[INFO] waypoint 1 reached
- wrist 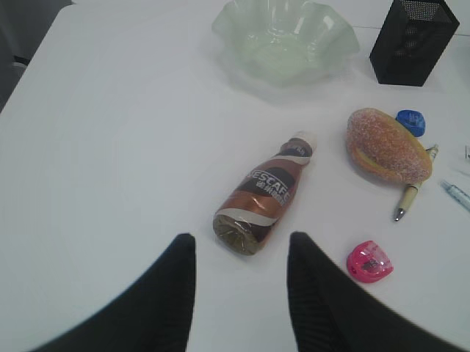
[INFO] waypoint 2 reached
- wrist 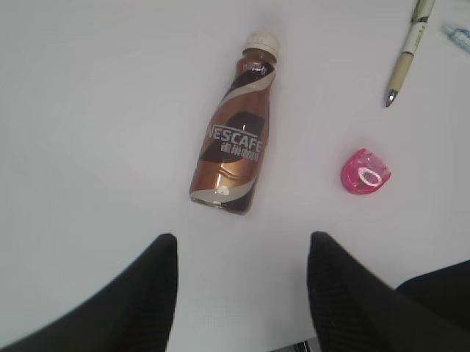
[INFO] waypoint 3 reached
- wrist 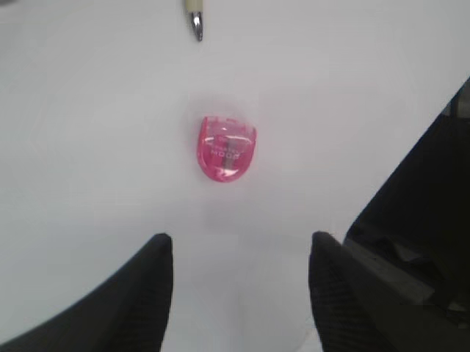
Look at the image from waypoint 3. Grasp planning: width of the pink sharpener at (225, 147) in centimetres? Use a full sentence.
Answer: The span of the pink sharpener at (225, 147) from edge to edge is 3.6 cm.
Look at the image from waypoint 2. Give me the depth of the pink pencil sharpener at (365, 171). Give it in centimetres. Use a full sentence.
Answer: The distance from the camera to the pink pencil sharpener at (365, 171) is 33.2 cm.
